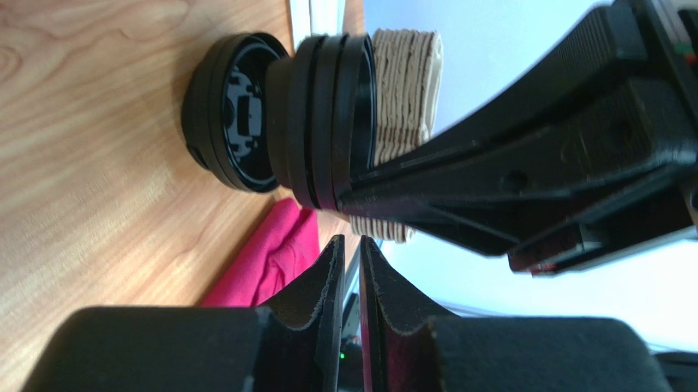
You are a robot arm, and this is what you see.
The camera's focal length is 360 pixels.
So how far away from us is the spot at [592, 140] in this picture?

About 99 millimeters

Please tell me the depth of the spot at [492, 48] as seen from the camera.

About 468 millimeters

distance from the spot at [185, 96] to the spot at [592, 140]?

About 178 millimeters

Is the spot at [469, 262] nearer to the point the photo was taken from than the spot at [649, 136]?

No

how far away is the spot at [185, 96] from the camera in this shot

About 181 millimeters

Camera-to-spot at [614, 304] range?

About 701 millimeters

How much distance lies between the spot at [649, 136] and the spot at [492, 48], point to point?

About 440 millimeters

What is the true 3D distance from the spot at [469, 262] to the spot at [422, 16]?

About 483 millimeters

